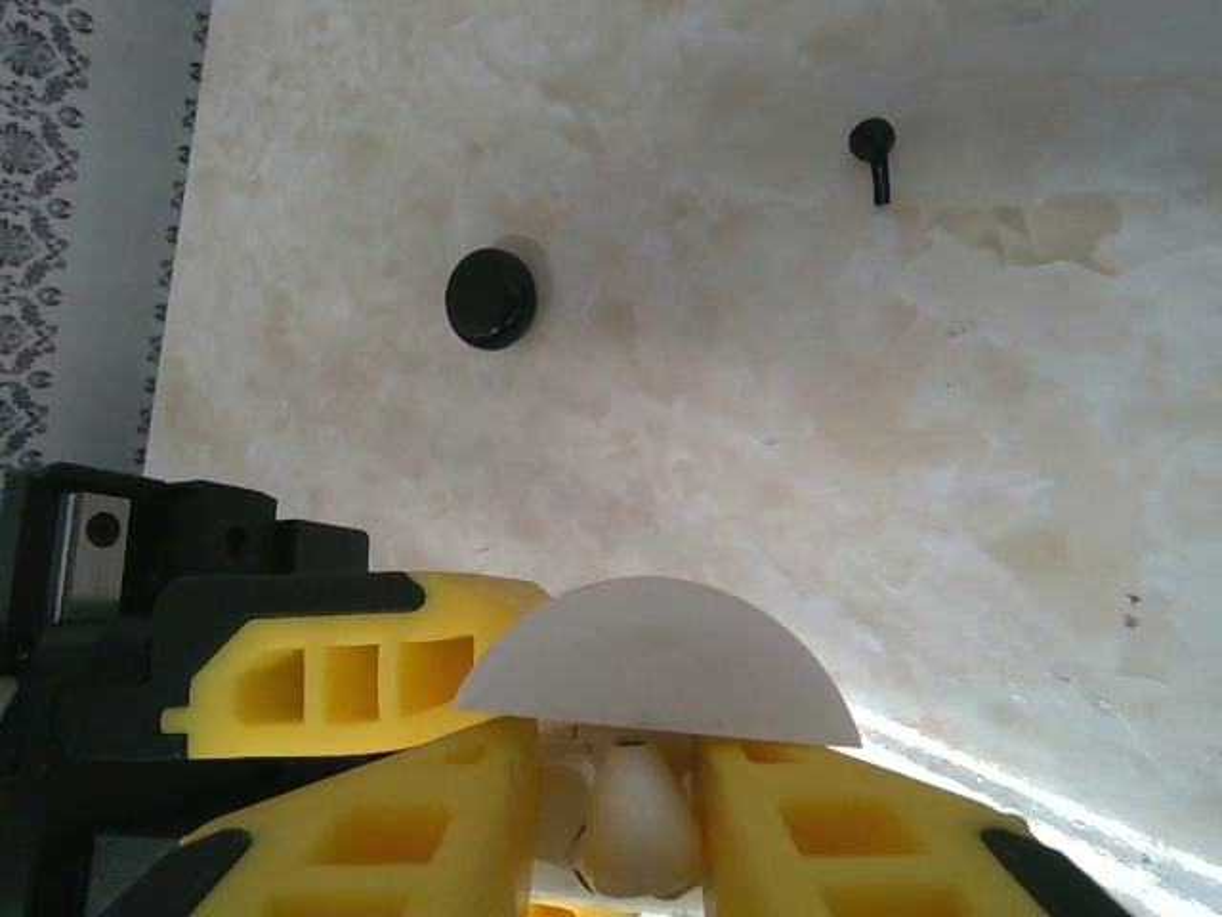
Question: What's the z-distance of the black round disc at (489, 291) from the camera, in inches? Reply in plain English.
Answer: From where the picture was taken, the black round disc at (489, 291) is about 14.2 in away.

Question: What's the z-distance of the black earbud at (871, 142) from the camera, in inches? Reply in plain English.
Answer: From where the picture was taken, the black earbud at (871, 142) is about 11.2 in away.

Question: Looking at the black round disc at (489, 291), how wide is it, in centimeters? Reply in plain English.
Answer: The real width of the black round disc at (489, 291) is roughly 4.5 cm.

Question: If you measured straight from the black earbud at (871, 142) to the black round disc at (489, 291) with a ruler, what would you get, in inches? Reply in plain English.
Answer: Taking depth into account, the black earbud at (871, 142) and the black round disc at (489, 291) are 7.1 in apart.

